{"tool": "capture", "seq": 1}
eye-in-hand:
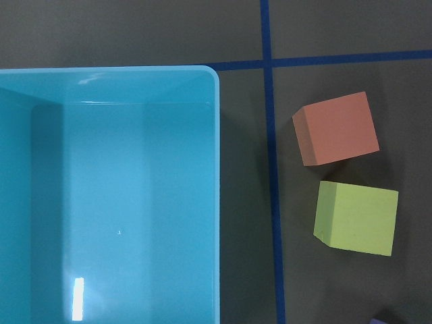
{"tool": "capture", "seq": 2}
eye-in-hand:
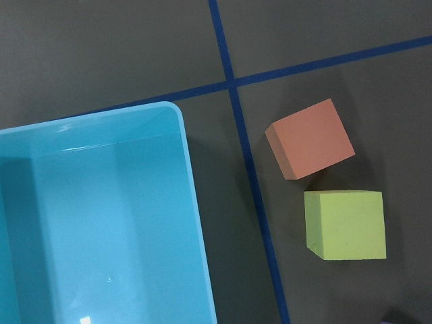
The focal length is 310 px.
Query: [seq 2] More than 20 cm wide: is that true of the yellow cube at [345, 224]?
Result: nope
